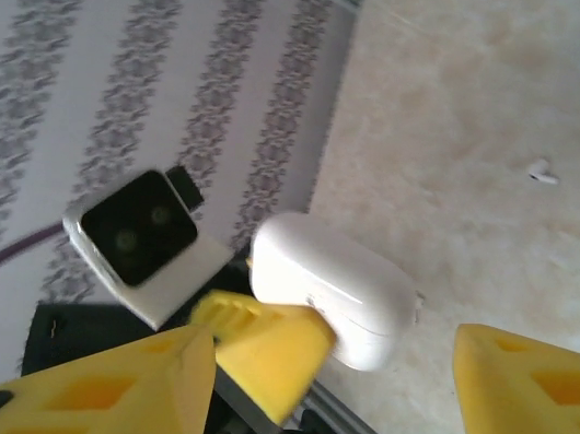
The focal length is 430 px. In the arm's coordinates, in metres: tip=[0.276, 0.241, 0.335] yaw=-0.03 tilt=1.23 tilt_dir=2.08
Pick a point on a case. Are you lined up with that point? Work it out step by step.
Case: at (332, 283)
Going straight down, the gripper lands: right of the image
Error right in the image ≈ -0.024 m
Error up in the image ≈ 0.021 m
Image right, in the arm's axes = (cos(yaw), sin(yaw)) = (cos(-0.03), sin(-0.03)) = (1.000, -0.030)
Image up, in the arm's axes = (-sin(yaw), cos(yaw)) = (0.030, 1.000)
Move = error right × image right + error up × image up = -0.024 × (1.000, -0.030) + 0.021 × (0.030, 1.000) = (-0.023, 0.022) m
Goal = tip + move = (0.276, 0.241) + (-0.023, 0.022) = (0.253, 0.263) m
Distance to move = √((-0.023)² + 0.022²) = 0.032 m
Lined up (within 0.02 m)? 0.032 ≥ 0.02, so no
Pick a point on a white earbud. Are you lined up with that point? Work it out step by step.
White earbud: at (541, 172)
Going straight down, the gripper lands: right of the image
Error right in the image ≈ -0.102 m
Error up in the image ≈ 0.197 m
Image right, in the arm's axes = (cos(yaw), sin(yaw)) = (cos(-0.03), sin(-0.03)) = (1.000, -0.030)
Image up, in the arm's axes = (-sin(yaw), cos(yaw)) = (0.030, 1.000)
Move = error right × image right + error up × image up = -0.102 × (1.000, -0.030) + 0.197 × (0.030, 1.000) = (-0.096, 0.200) m
Goal = tip + move = (0.276, 0.241) + (-0.096, 0.200) = (0.180, 0.441) m
Distance to move = √((-0.096)² + 0.200²) = 0.222 m
Lined up (within 0.02 m)? 0.222 ≥ 0.02, so no
